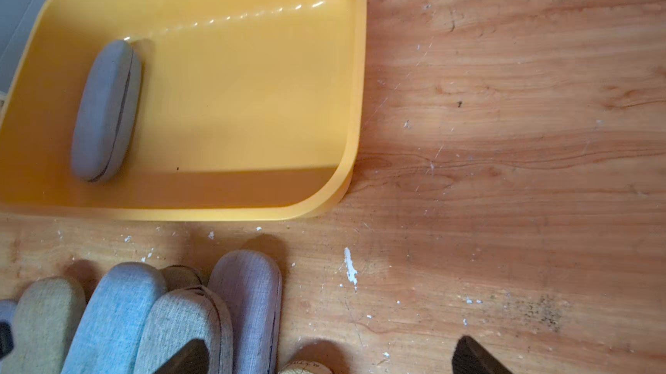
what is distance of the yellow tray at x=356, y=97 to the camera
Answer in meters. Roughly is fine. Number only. 0.16
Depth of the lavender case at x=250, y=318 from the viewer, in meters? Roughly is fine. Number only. 0.19
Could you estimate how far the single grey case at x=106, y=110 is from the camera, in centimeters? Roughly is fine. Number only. 28
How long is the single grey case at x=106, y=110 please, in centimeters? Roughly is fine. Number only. 16
